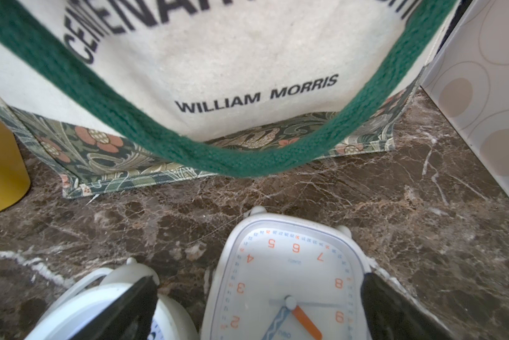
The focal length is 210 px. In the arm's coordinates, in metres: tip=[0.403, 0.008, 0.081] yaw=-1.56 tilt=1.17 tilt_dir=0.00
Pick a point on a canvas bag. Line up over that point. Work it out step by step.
Canvas bag: pixel (218, 60)
Spot straight below the gripper: (257, 300)
Error right in the picture ≈ -0.022 m
Error up in the picture ≈ 0.077 m
Picture right, in the arm's axes = (cos(yaw), sin(yaw)) = (cos(-1.56), sin(-1.56)) = (0.011, -1.000)
Picture up, in the arm's axes = (-sin(yaw), cos(yaw)) = (1.000, 0.011)
Move = error right * picture right + error up * picture up = -0.022 * (0.011, -1.000) + 0.077 * (1.000, 0.011) = (0.077, 0.023) m
Target = tip + move = (0.403, 0.008) + (0.077, 0.023) = (0.480, 0.031) m
Distance to move = sqrt(0.077^2 + 0.023^2) = 0.080 m
Lined up already (within 0.02 m)? 0.080 >= 0.02, so no
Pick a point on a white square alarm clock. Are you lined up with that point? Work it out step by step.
White square alarm clock: pixel (287, 281)
Spot straight below the gripper: (257, 300)
Error right in the picture ≈ 0.018 m
Error up in the picture ≈ 0.010 m
Picture right, in the arm's axes = (cos(yaw), sin(yaw)) = (cos(-1.56), sin(-1.56)) = (0.011, -1.000)
Picture up, in the arm's axes = (-sin(yaw), cos(yaw)) = (1.000, 0.011)
Move = error right * picture right + error up * picture up = 0.018 * (0.011, -1.000) + 0.010 * (1.000, 0.011) = (0.010, -0.018) m
Target = tip + move = (0.403, 0.008) + (0.010, -0.018) = (0.413, -0.010) m
Distance to move = sqrt(0.010^2 + (-0.018)^2) = 0.021 m
Lined up (within 0.02 m)? 0.021 >= 0.02, so no
